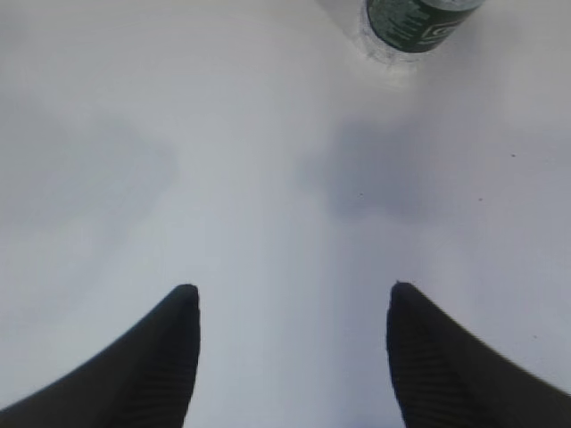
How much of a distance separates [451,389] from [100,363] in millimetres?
64

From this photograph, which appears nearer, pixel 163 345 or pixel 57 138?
pixel 163 345

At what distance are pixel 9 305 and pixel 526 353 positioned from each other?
0.34 meters

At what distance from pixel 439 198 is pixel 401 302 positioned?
0.22 m

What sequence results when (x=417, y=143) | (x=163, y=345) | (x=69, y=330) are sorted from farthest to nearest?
(x=417, y=143) > (x=69, y=330) > (x=163, y=345)

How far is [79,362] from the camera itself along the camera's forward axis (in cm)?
28.0

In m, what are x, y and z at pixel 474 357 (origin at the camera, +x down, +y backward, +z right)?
(0.029, -0.083, 0.035)

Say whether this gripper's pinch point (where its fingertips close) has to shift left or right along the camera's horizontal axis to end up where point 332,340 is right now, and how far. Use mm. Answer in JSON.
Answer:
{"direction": "right", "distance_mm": 29}

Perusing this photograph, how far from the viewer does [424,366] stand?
0.09 meters

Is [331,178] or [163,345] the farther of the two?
[331,178]

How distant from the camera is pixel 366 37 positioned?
0.30 metres

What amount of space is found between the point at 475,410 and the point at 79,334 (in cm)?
27.0

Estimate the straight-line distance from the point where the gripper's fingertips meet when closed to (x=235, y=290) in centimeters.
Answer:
17.7

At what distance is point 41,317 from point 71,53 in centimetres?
17.3

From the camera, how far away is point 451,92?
31.6 cm

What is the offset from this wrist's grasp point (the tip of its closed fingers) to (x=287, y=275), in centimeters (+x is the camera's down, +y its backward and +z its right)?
(2.0, -17.4, -0.1)

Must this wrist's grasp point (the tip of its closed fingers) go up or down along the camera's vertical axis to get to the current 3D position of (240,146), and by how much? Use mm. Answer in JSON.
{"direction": "up", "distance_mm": 68}

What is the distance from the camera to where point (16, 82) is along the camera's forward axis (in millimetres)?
290

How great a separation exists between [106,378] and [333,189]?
0.24m

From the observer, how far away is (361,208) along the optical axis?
0.994 feet

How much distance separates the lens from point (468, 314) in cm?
30.3

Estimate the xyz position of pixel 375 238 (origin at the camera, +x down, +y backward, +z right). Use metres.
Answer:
(0.027, -0.302, 0.062)

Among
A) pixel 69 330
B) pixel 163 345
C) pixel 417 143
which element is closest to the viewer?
pixel 163 345

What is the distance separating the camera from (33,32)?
0.961 ft

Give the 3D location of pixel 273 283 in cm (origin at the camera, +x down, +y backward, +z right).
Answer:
(5.7, -29.4, -0.8)

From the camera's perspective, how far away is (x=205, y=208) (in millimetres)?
294

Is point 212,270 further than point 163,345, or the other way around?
point 212,270
